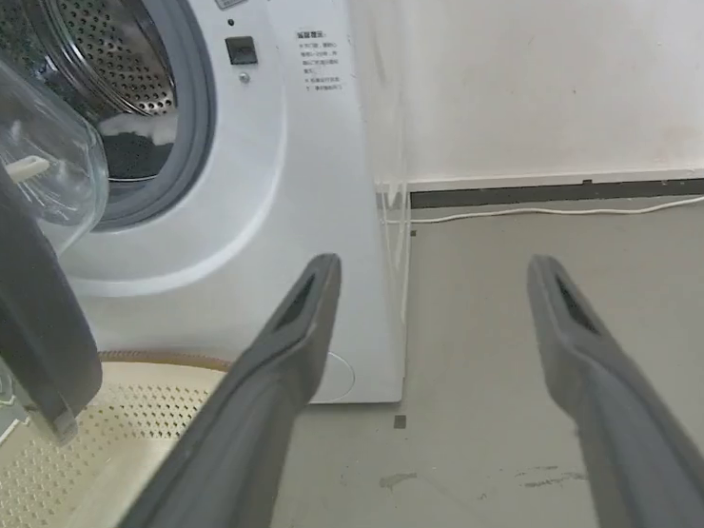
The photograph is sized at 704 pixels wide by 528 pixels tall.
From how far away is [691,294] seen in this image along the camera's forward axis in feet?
2.392

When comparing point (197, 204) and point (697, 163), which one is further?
point (697, 163)

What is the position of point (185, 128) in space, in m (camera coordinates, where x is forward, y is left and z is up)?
(0.443, 0.149, 0.123)

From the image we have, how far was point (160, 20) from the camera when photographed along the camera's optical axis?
0.387 metres

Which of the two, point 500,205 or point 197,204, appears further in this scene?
point 500,205

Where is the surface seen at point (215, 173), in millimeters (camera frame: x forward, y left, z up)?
(472, 131, 88)

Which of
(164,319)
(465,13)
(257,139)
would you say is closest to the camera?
(257,139)

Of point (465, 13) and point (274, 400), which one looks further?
point (465, 13)

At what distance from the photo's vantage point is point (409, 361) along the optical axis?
2.390 ft

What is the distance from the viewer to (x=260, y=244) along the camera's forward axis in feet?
1.621

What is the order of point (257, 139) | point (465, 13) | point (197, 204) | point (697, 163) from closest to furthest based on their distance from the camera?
point (257, 139), point (197, 204), point (465, 13), point (697, 163)

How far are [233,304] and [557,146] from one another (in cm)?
73.3

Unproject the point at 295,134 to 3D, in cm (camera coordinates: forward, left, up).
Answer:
(41.3, 4.9, 11.3)

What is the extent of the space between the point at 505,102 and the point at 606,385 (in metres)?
0.927

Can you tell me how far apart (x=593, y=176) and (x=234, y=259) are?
799 millimetres

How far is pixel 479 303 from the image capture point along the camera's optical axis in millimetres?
804

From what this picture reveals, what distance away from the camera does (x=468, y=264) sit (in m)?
0.889

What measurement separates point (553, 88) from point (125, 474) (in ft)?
3.093

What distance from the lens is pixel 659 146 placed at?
2.943 feet

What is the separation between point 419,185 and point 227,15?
68.9cm

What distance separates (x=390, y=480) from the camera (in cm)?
58.6

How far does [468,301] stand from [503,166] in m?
0.341

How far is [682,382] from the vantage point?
1.983 ft
